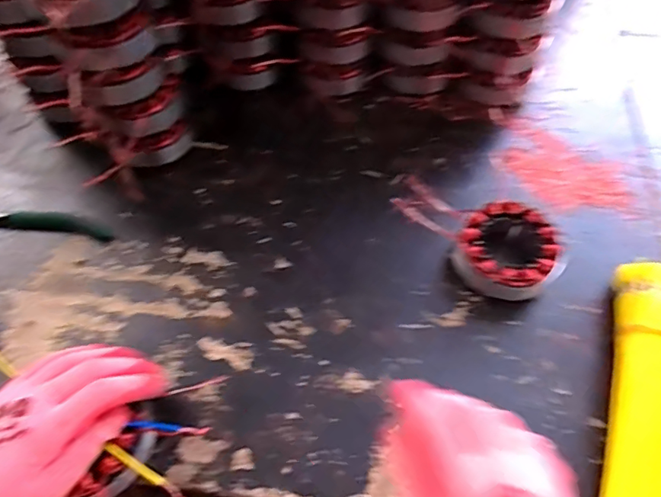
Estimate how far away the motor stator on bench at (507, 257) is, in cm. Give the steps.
Edges: (449, 256), (565, 257)
Actual size ≈ 10.4 cm
Size in the image = √((565 - 449)² + (257 - 256)²) = 116 px
Focal length ≈ 510 px
Distance from the camera = focal length × actual size / size in the image = 510 × 10.4 / 116 = 45.7 cm
